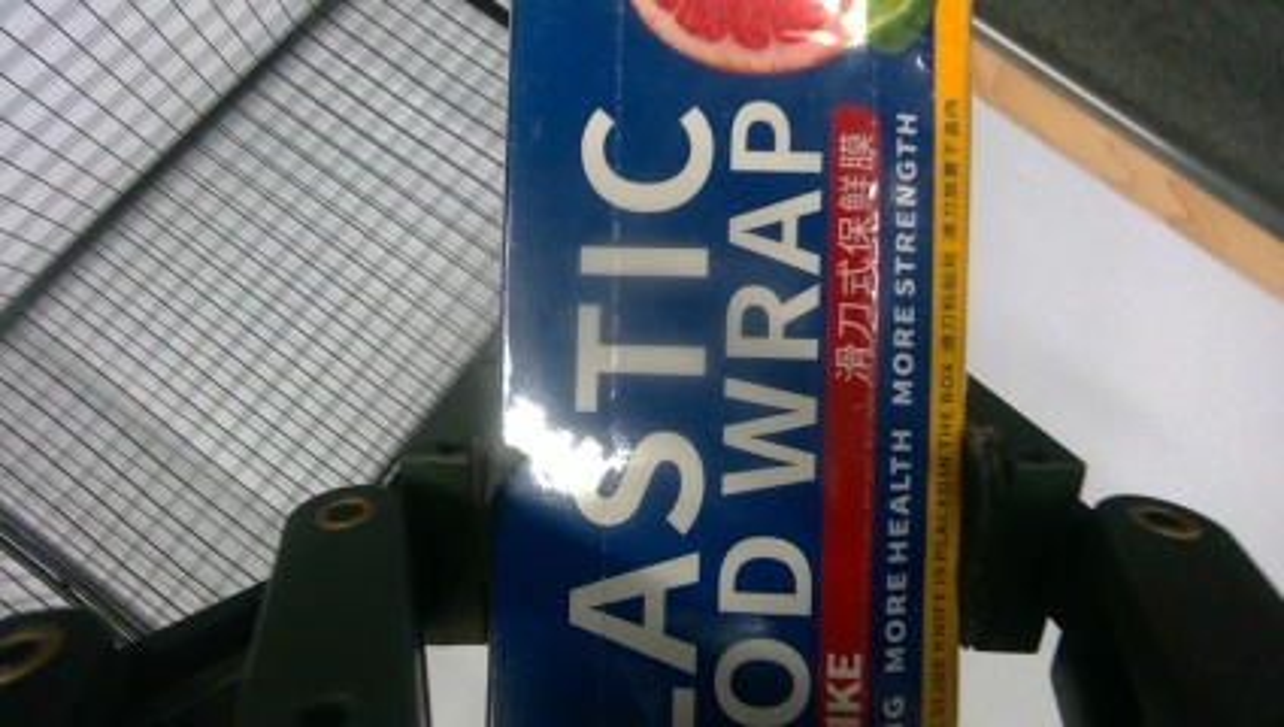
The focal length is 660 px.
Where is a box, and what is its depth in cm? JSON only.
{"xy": [737, 225], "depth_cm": 6.4}
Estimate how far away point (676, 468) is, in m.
0.063
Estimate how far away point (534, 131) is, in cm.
6.4
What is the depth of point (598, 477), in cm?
6.4
